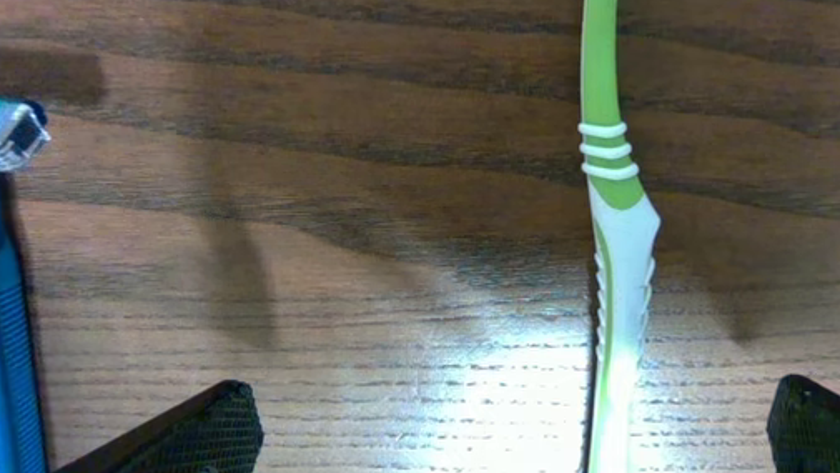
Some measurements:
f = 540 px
The alignment correction needed for the toothbrush located at 612,248 in the end effector's frame is 21 mm to the right and 24 mm up.
The approach-axis offset between the TCP and the toothbrush located at 612,248 is 14 mm.
